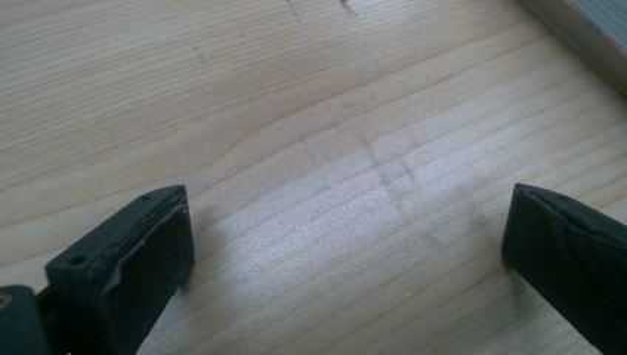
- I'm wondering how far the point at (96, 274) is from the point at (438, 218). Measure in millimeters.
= 90
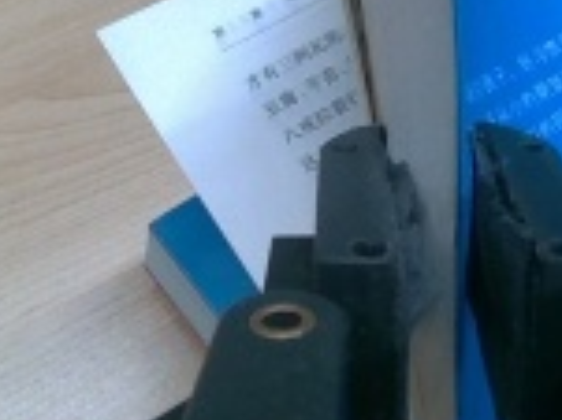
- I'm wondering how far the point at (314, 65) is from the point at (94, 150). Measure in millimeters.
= 118
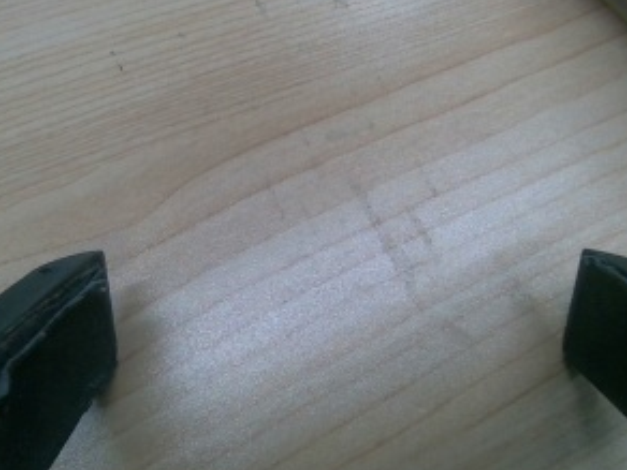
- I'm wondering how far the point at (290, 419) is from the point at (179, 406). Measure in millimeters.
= 23
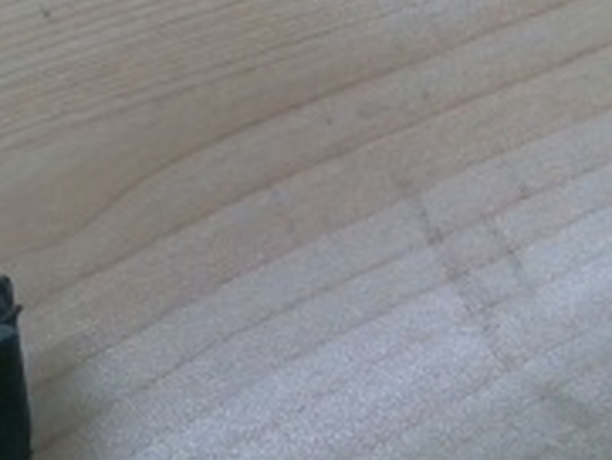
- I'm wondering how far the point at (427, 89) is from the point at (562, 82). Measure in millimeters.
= 23
